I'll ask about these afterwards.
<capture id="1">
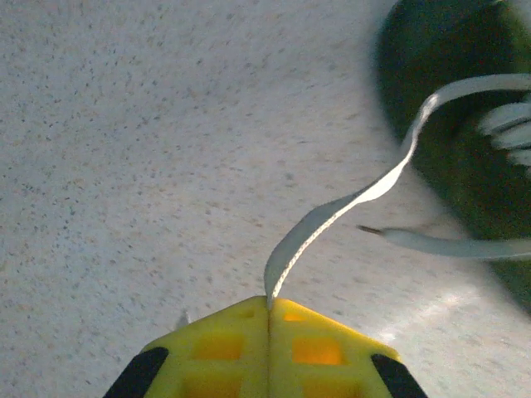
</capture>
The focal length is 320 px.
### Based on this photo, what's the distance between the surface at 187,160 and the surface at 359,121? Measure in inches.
Roughly 5.1 inches.

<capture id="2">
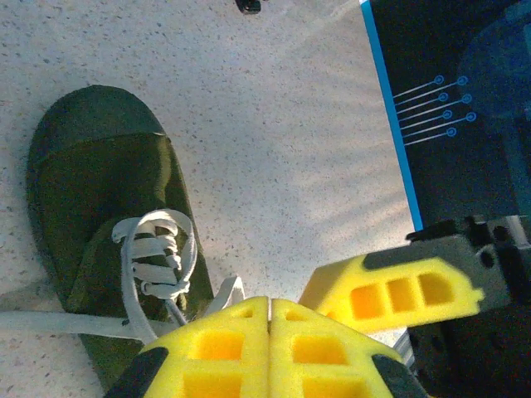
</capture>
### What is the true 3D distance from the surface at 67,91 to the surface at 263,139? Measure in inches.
Roughly 7.8 inches.

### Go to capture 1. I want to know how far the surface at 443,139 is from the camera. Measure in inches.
Roughly 7.8 inches.

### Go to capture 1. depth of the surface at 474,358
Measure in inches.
Roughly 9.2 inches.

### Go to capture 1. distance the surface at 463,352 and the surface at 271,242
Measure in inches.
Roughly 6.4 inches.

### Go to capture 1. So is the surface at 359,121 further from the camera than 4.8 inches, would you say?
Yes.

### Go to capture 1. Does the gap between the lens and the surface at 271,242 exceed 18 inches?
No.

